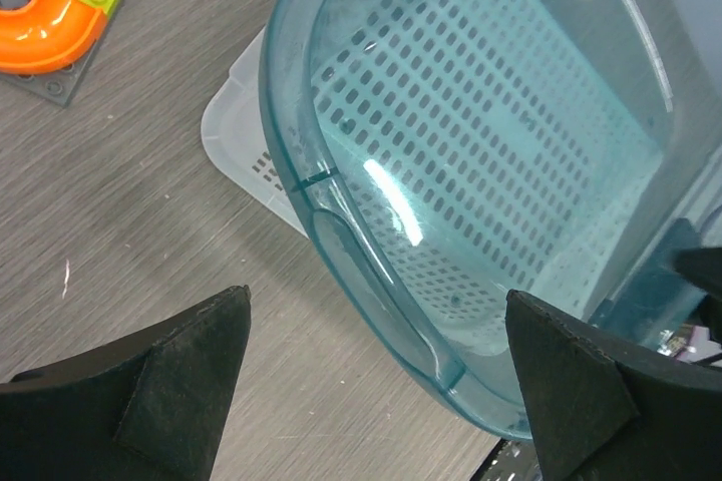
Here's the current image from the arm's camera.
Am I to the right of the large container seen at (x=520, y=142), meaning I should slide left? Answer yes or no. No.
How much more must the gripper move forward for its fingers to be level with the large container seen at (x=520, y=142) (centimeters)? Around 17.0 cm.
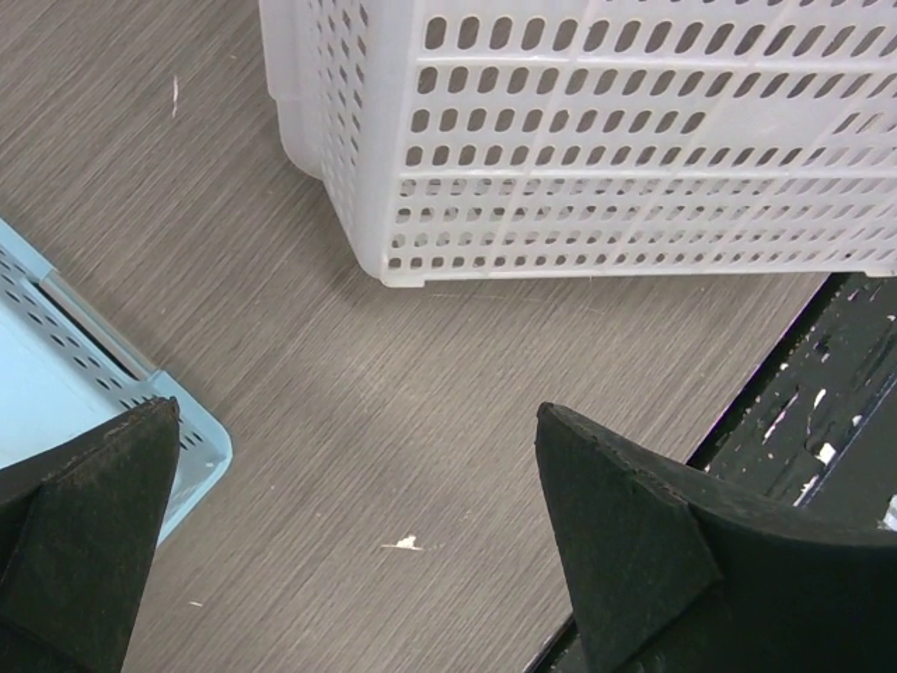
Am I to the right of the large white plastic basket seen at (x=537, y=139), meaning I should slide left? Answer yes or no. No.
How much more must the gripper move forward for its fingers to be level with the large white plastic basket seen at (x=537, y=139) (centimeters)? Around 11.6 cm.
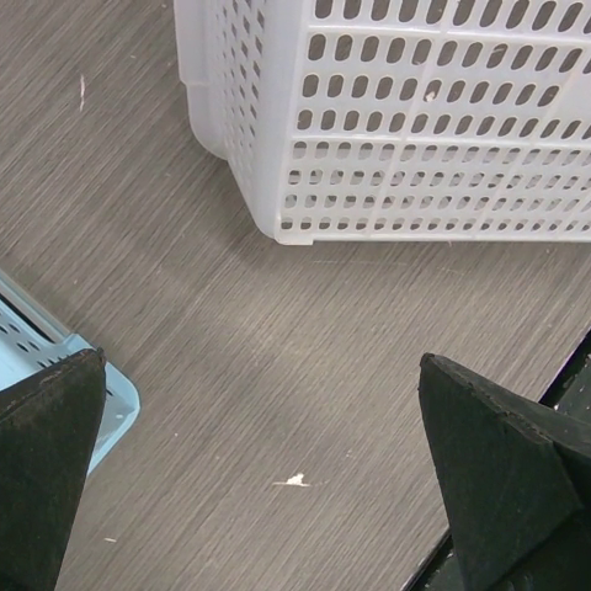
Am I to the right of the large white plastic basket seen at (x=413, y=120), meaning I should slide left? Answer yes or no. No.
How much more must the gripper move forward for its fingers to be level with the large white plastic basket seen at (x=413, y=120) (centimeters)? Around 11.8 cm.
